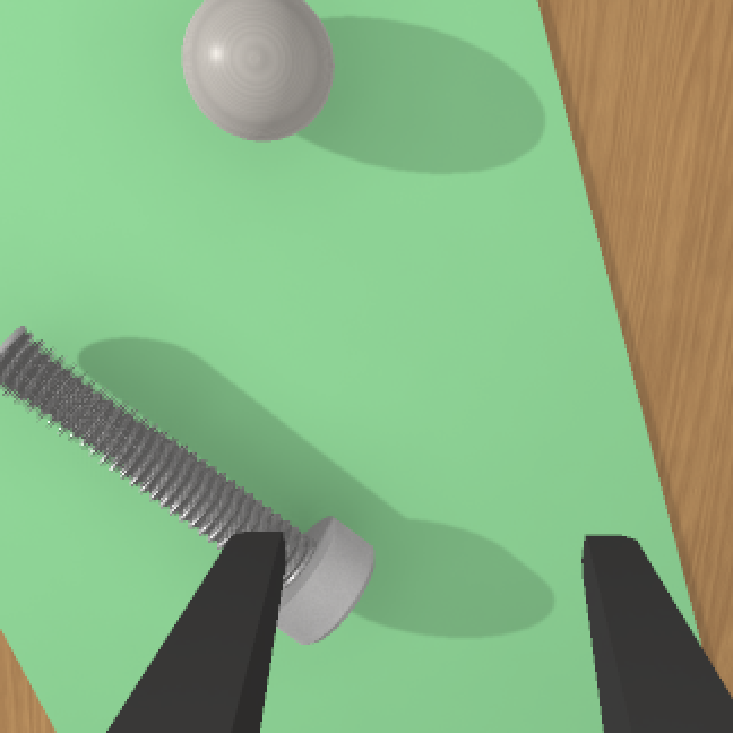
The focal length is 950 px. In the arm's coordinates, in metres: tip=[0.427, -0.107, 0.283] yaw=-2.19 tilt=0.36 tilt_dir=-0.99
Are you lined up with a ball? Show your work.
Ball: at (259, 62)
Going straight down, the gripper lands at: (356, 296)
Gap right in the picture ≈ -0.025 m
Gap up in the picture ≈ 0.066 m
Picture right, in the arm's axes = (cos(yaw), sin(yaw)) = (cos(-2.19), sin(-2.19)) = (-0.580, -0.814)
Picture up, in the arm's axes = (-sin(yaw), cos(yaw)) = (0.814, -0.580)
Move = gap right × picture right + gap up × picture up = -0.025 × (-0.580, -0.814) + 0.066 × (0.814, -0.580) = (0.068, -0.018) m
Goal = tip + move = (0.427, -0.107) + (0.068, -0.018) = (0.495, -0.125) m
Length of the move = √(0.068² + (-0.018)²) = 0.070 m
Lined up (within 0.02 m)? 0.070 ≥ 0.02, so no
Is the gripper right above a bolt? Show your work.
Bolt: at (191, 487)
Going straight down, the gripper lands at: (356, 296)
Gap right in the picture ≈ -0.050 m
Gap up in the picture ≈ -0.052 m
Picture right, in the arm's axes = (cos(yaw), sin(yaw)) = (cos(-2.19), sin(-2.19)) = (-0.580, -0.814)
Picture up, in the arm's axes = (-sin(yaw), cos(yaw)) = (0.814, -0.580)
Move = gap right × picture right + gap up × picture up = -0.050 × (-0.580, -0.814) + (-0.052) × (0.814, -0.580) = (-0.013, 0.071) m
Goal = tip + move = (0.427, -0.107) + (-0.013, 0.071) = (0.414, -0.036) m
Length of the move = √((-0.013)² + 0.071²) = 0.072 m
Lined up (within 0.02 m)? 0.072 ≥ 0.02, so no
